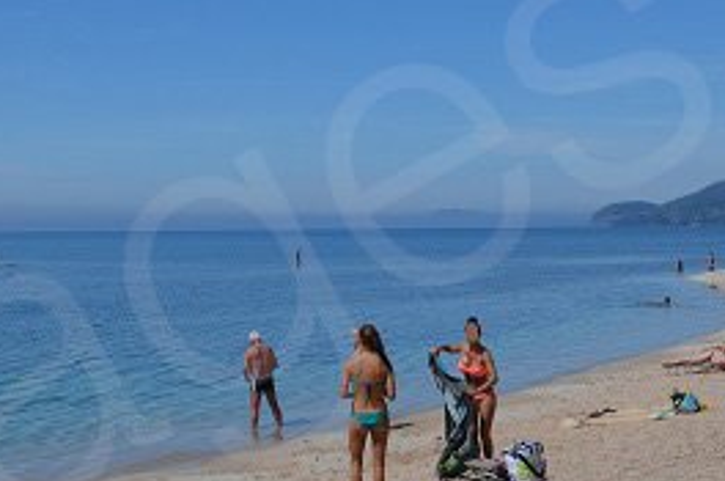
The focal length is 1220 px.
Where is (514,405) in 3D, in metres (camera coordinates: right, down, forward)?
(2.48, 2.69, 20.15)

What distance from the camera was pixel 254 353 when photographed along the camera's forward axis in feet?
59.9

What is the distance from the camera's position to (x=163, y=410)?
21053 mm

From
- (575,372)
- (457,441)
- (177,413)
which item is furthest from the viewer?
(575,372)

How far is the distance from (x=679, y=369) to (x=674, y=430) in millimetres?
9096

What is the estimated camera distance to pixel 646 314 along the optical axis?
4352 cm

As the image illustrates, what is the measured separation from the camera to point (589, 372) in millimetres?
25735

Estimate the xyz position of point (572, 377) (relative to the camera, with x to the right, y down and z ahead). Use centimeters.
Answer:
(421, 276, 2476)

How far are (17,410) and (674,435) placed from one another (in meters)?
11.7

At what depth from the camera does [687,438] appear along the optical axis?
13.8 metres

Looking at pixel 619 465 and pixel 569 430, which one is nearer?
pixel 619 465

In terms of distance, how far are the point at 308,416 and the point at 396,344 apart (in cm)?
1423

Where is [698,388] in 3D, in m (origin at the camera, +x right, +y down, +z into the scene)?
(5.23, 2.31, 19.27)

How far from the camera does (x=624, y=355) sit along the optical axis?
2927cm

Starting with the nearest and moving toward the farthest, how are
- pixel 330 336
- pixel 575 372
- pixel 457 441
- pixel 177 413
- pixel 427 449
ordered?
pixel 457 441 < pixel 427 449 < pixel 177 413 < pixel 575 372 < pixel 330 336

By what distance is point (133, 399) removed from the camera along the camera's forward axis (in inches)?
876

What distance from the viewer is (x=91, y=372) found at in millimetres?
26799

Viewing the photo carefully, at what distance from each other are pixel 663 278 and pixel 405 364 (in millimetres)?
44804

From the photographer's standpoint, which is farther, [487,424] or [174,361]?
[174,361]

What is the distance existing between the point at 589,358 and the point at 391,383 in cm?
1918

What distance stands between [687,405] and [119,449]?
785 cm

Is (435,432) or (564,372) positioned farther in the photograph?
(564,372)

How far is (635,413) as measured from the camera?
53.3 feet
